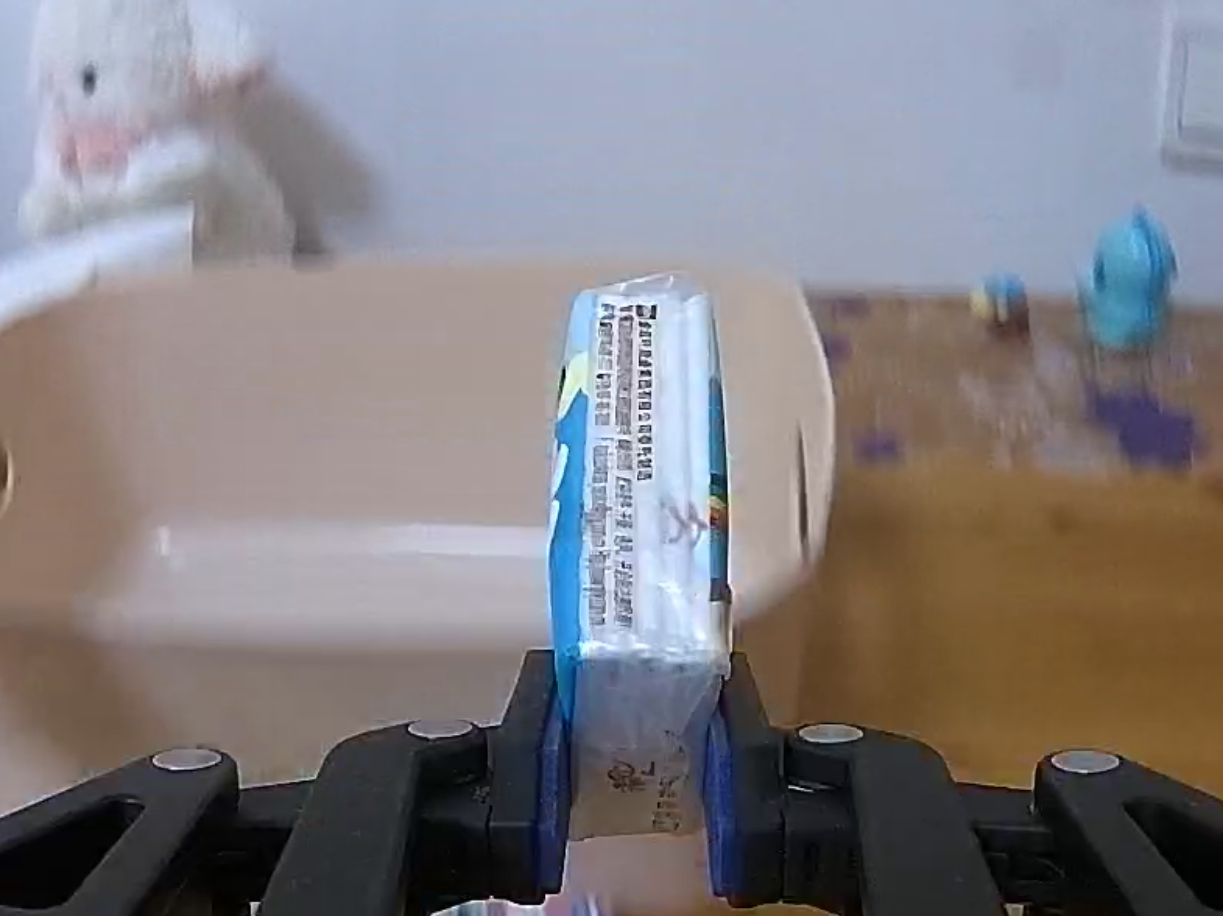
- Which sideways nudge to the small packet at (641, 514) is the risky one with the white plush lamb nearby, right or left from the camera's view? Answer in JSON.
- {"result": "left"}
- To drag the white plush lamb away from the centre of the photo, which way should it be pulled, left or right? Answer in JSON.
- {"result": "left"}
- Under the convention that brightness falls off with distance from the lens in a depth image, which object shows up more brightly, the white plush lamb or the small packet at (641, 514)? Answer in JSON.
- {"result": "the small packet"}
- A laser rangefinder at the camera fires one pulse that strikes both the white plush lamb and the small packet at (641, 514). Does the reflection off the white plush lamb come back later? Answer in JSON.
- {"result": "yes"}
